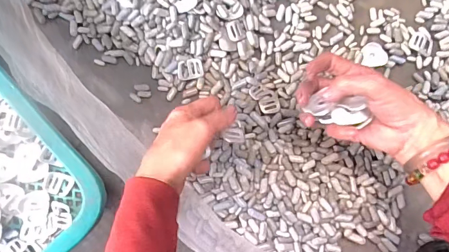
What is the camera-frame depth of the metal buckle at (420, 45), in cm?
48.5
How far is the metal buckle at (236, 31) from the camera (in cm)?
46.8
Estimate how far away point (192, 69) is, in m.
0.46
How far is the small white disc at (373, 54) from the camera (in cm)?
48.0
